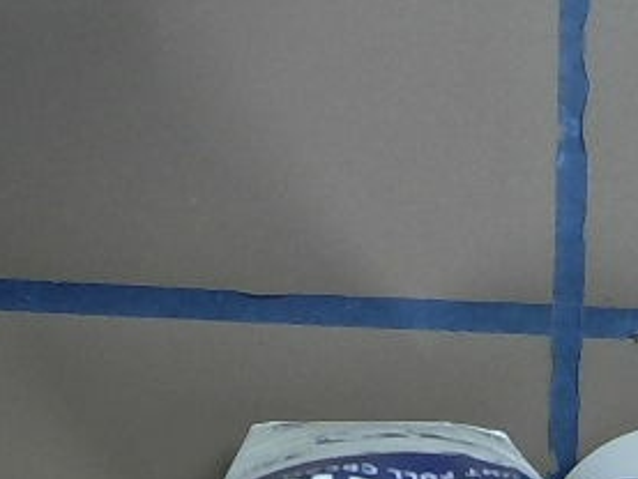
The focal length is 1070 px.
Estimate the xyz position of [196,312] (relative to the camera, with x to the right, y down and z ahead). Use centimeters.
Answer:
(-3.8, 2.2, 33.4)

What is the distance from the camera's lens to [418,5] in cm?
33.8

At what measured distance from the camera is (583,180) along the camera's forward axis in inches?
13.44

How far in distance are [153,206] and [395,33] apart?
0.09 metres

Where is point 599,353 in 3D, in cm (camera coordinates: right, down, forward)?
(8.9, 3.6, 34.2)

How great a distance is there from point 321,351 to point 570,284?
0.08 meters

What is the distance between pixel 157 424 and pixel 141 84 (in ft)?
0.35

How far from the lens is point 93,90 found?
0.33 m

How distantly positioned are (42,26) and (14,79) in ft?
0.06

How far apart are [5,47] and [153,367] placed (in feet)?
0.36

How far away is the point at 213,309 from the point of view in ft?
1.10

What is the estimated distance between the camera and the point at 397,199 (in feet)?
1.11

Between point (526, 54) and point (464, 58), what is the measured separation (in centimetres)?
2.0

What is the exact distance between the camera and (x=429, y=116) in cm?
33.9

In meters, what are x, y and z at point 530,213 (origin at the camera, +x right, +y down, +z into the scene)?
(0.067, -0.008, 0.341)

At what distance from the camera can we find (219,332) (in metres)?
0.33

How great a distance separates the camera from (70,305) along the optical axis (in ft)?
1.09

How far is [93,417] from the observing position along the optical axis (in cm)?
33.2
